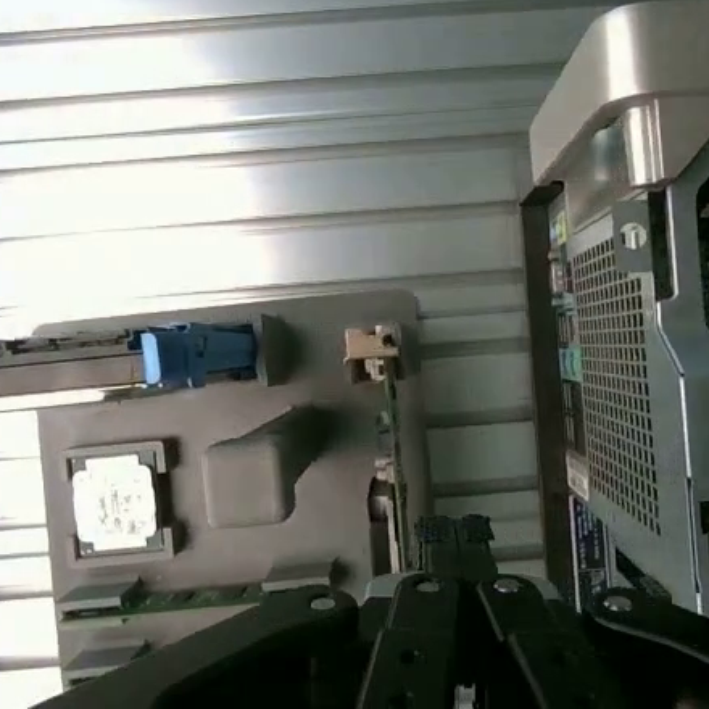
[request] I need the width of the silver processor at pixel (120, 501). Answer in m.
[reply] 0.044m.
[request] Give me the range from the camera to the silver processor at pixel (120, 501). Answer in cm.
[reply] 33.6cm.
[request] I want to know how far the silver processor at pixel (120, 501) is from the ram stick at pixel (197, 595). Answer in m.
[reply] 0.067m.
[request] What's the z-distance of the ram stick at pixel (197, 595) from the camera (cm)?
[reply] 34.8cm.
